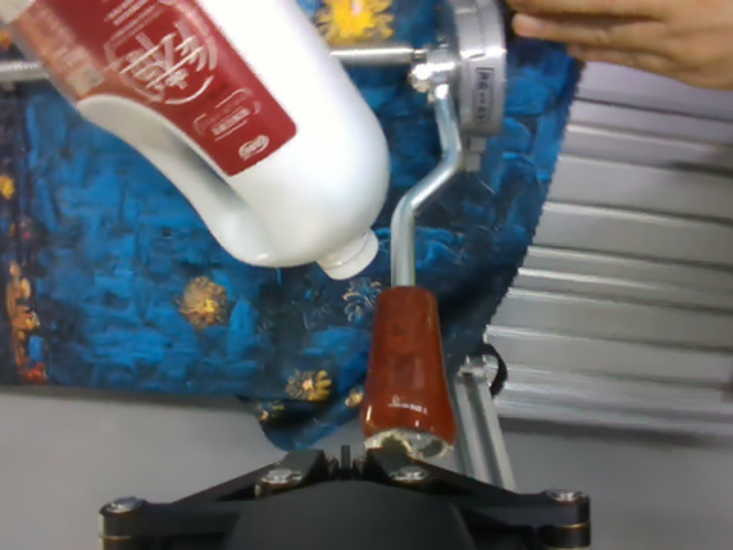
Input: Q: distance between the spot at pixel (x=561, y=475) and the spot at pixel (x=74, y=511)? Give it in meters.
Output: Roughly 0.517 m.
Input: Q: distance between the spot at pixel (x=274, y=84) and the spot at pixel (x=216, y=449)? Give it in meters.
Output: Roughly 0.511 m.
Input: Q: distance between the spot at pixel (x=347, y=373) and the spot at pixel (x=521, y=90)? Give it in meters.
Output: Roughly 0.269 m.
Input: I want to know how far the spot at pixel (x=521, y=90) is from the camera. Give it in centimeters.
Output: The spot at pixel (x=521, y=90) sits about 44.9 cm away.
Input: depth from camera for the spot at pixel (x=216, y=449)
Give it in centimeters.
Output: Somewhere near 74.0 cm.
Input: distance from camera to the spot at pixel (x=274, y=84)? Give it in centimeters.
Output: I'd estimate 32.7 cm.
